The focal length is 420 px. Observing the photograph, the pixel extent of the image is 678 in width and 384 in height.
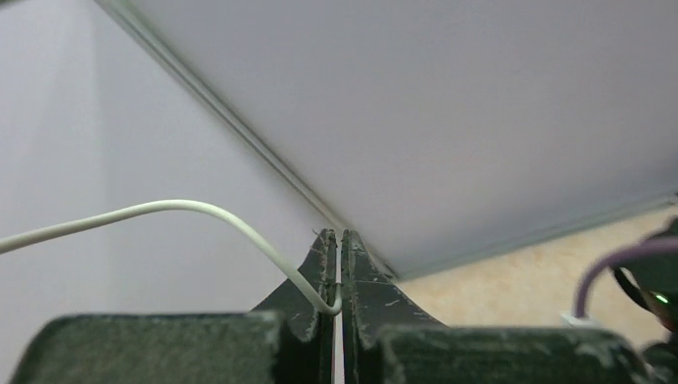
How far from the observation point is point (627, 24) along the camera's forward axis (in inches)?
23.79

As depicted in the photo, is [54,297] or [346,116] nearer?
[54,297]

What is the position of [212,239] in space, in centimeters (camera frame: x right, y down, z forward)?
(-23.7, 8.9, 79.3)

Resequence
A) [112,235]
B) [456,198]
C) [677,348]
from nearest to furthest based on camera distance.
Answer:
[677,348]
[112,235]
[456,198]

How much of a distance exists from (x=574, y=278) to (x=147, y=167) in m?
0.77

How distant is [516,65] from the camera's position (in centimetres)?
68.9

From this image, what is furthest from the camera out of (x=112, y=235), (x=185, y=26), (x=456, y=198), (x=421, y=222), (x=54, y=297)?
(x=421, y=222)

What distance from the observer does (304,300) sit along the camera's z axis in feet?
0.28

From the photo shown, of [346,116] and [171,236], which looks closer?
[171,236]

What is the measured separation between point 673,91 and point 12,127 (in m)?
1.00

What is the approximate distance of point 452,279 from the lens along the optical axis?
3.067 ft

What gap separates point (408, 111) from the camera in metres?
0.80

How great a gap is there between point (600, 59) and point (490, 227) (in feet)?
1.35

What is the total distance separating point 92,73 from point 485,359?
0.86 m

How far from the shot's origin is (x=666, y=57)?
618 mm

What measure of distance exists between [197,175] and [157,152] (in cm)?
8.6

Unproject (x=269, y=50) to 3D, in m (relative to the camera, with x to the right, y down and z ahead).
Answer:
(-0.131, -0.269, 0.799)

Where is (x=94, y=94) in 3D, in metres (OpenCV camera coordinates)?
(-0.421, -0.168, 0.722)

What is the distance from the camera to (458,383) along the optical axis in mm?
32

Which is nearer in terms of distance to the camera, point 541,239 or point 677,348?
point 677,348

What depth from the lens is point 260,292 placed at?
2.731 ft

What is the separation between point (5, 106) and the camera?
616mm

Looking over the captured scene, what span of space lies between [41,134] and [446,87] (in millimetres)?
661
